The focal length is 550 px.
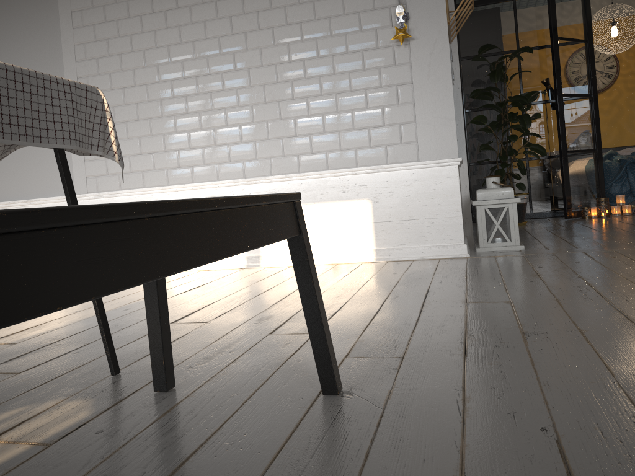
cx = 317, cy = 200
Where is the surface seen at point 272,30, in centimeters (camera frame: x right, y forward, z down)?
(-29, 356, -110)

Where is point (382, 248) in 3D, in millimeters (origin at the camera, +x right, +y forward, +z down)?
(409, 3430, 302)

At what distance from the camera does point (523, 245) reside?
11.9 ft

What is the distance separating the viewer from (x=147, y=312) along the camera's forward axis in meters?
1.30

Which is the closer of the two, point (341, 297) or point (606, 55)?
point (341, 297)

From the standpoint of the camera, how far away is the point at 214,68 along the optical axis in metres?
3.68

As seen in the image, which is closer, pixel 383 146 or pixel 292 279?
pixel 292 279

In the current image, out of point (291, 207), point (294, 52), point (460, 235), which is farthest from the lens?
point (294, 52)

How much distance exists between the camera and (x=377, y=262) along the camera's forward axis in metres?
3.38

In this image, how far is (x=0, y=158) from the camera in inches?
60.7

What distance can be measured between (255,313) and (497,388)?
1175 mm

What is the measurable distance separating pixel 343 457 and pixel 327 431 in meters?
0.11

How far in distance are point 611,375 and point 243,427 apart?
80cm

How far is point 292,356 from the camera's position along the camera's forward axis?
5.07ft

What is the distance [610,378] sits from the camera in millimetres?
1184

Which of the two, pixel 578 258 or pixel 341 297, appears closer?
pixel 341 297

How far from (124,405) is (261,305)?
42.1 inches

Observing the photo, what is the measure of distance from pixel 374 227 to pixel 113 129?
222 cm

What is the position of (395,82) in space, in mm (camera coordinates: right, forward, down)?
(477, 3359, -722)

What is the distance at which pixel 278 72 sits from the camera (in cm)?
356

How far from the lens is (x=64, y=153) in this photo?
137cm

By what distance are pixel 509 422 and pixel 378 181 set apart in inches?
97.6

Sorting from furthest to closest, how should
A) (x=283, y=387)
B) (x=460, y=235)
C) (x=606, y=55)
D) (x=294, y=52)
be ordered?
(x=606, y=55) > (x=294, y=52) > (x=460, y=235) > (x=283, y=387)
